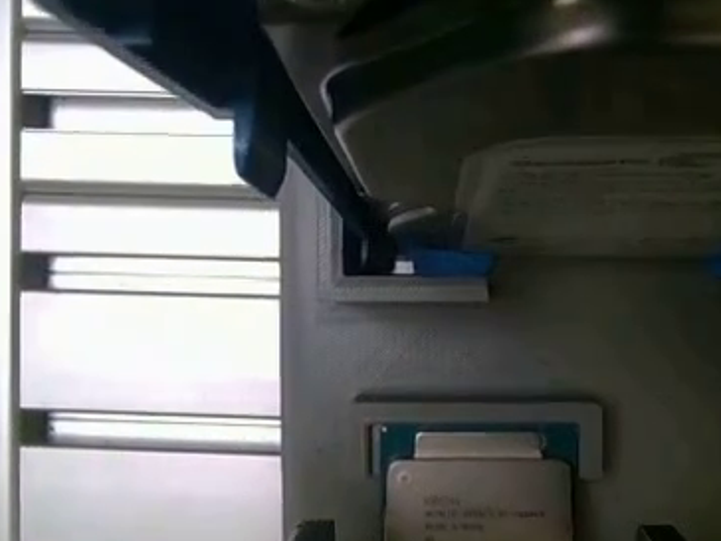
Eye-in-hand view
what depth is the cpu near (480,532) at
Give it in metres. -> About 0.169 metres.
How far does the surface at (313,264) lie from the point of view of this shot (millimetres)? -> About 189 millimetres.
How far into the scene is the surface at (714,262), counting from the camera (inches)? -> About 7.0 inches.
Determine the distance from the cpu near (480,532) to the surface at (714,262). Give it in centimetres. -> About 8.3 centimetres.
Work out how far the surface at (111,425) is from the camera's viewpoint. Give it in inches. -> About 8.0 inches.
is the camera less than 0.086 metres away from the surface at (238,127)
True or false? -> True.
